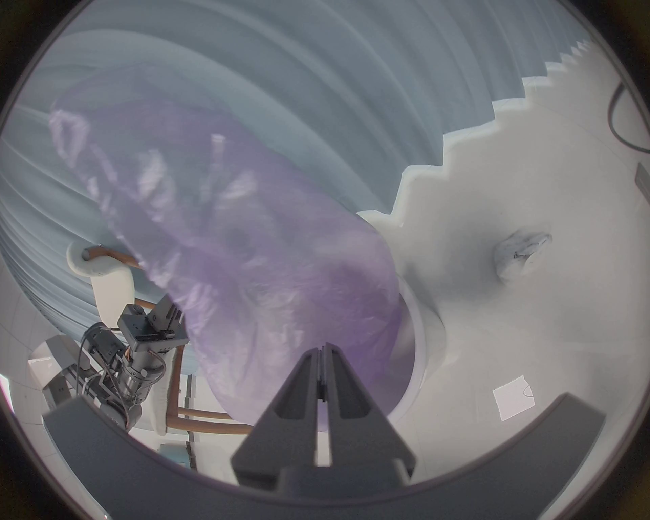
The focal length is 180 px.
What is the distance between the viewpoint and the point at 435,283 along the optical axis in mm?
321

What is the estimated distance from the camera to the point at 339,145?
334mm

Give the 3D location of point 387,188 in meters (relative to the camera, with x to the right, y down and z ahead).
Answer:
(0.169, -0.198, 0.444)

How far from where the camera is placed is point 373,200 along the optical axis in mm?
450

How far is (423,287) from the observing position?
0.339 m

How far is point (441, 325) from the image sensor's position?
283 millimetres

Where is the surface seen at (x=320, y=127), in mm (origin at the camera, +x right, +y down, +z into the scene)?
(-9, -264, 298)

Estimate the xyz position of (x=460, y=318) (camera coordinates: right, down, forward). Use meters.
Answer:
(0.242, 0.102, 0.259)

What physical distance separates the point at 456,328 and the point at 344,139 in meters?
0.436

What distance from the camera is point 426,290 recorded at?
1.087 ft

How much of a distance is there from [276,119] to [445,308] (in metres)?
0.477

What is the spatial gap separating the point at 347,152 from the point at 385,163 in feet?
0.417

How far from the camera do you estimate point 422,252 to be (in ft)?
1.197

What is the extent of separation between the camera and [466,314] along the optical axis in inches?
9.93

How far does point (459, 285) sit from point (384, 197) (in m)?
0.290

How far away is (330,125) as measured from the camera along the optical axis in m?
0.307
